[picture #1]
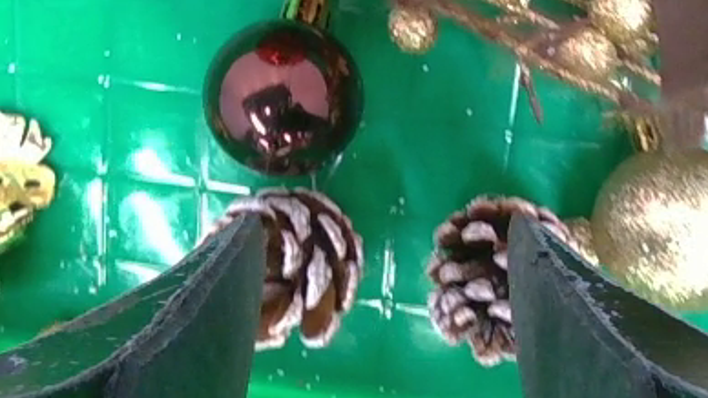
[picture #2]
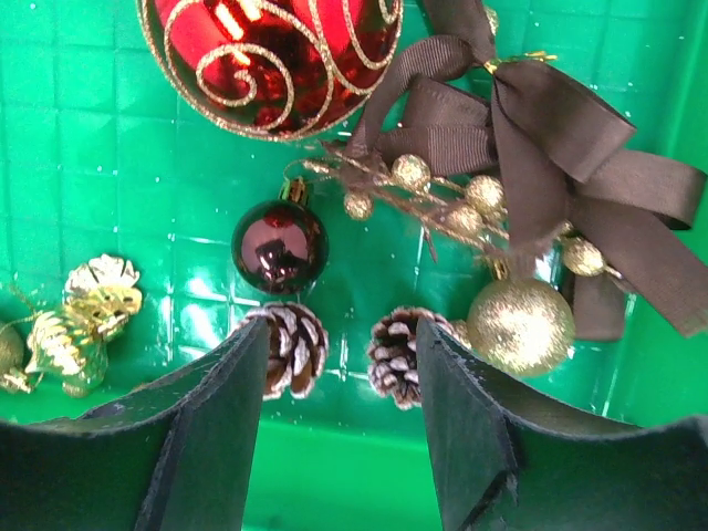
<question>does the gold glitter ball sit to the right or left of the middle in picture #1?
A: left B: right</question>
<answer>B</answer>
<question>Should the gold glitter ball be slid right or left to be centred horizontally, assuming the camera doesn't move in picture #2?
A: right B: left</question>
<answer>B</answer>
